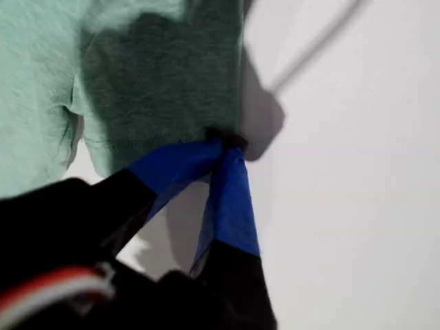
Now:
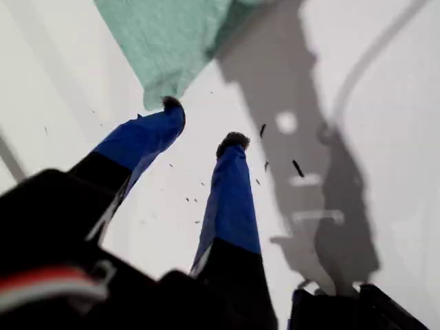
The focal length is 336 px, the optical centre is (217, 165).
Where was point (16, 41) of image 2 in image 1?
out of view
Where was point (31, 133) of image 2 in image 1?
out of view
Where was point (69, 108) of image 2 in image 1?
out of view
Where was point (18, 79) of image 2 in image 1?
out of view
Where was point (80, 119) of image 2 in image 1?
out of view
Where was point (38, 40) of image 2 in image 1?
out of view
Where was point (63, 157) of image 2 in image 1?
out of view
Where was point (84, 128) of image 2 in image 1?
out of view
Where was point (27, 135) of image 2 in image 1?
out of view
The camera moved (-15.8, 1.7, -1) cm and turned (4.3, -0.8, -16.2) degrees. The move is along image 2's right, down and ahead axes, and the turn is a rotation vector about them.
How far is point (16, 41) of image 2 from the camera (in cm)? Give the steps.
Same point in image 1: out of view, so can't triangulate
Depth ≈ 32.3 cm
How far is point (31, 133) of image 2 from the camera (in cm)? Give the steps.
Same point in image 1: out of view, so can't triangulate
Depth ≈ 37.3 cm
